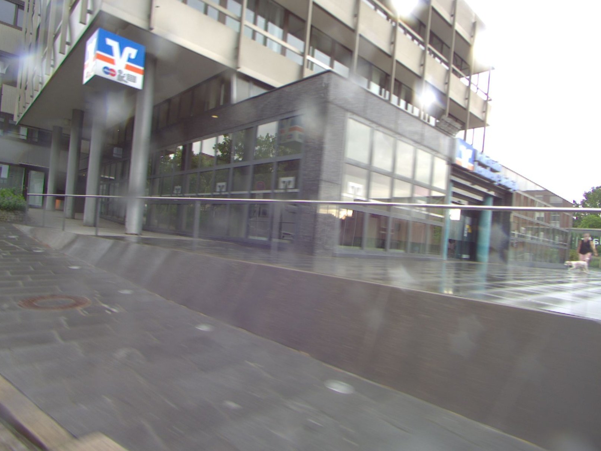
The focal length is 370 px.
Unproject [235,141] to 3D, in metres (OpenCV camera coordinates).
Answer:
(-1.82, -2.29, 10.59)

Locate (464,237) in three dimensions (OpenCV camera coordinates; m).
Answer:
(6.86, 0.49, 15.32)

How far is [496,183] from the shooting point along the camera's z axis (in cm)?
1405

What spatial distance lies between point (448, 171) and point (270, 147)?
5.89 m

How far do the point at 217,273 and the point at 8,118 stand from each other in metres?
26.5

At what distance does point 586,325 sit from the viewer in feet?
9.80

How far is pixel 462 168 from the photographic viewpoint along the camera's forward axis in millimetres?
12309

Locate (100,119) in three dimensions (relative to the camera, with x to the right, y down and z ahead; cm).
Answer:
(-769, -391, 1450)

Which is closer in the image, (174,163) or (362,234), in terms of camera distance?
(362,234)

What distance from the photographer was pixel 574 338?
2.98 m

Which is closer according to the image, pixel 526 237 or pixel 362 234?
pixel 362 234

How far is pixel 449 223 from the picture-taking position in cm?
1296

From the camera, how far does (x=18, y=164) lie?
24559 mm

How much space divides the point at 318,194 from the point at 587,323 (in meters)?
5.51

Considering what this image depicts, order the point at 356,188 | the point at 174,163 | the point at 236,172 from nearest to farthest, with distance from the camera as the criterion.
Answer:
the point at 356,188 → the point at 236,172 → the point at 174,163

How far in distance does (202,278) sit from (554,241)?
21697 mm

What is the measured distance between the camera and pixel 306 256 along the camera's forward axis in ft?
25.9

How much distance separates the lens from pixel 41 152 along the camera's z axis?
25.4 meters

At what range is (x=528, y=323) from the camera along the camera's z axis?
3.20m

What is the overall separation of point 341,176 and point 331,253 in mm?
1677

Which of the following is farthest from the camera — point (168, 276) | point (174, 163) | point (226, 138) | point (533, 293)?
point (174, 163)

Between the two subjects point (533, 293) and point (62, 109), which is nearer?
point (533, 293)

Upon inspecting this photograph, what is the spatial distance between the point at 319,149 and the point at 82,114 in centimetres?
1444
